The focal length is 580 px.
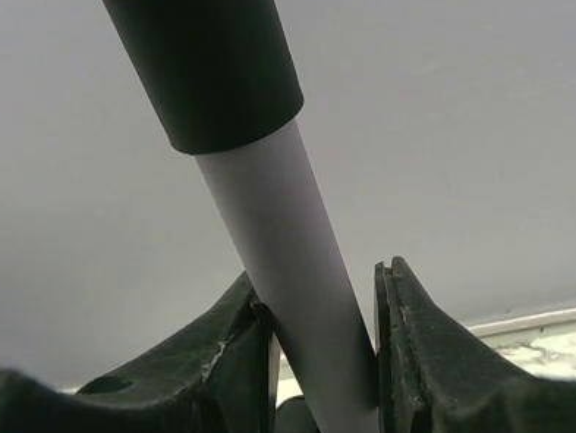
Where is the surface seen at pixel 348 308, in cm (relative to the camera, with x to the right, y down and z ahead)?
(1.2, 1.9, 11.6)

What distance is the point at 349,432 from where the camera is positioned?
0.426ft

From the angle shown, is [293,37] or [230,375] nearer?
[230,375]

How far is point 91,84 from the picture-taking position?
48.1 cm

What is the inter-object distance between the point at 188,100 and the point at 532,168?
445 millimetres

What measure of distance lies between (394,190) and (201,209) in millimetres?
177

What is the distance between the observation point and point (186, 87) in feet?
0.28

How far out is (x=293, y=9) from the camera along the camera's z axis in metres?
0.43

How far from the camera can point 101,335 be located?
645 millimetres

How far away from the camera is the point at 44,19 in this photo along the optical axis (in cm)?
45.7

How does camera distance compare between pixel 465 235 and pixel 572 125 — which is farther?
pixel 465 235

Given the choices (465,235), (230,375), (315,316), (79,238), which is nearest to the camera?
(230,375)

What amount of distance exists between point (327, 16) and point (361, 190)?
0.15m

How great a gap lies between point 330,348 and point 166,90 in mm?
60

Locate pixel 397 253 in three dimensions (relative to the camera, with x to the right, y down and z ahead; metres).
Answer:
(0.105, 0.035, 0.539)

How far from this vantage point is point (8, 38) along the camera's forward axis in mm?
470

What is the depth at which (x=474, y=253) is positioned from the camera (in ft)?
1.73

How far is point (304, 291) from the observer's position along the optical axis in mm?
109

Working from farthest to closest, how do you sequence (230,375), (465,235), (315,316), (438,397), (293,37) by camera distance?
(465,235)
(293,37)
(315,316)
(230,375)
(438,397)

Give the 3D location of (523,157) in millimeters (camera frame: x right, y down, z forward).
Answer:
(200, -50, 467)

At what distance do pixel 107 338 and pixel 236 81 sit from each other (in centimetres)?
60.9

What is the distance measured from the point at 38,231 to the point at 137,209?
104 millimetres

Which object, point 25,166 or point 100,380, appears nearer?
point 100,380
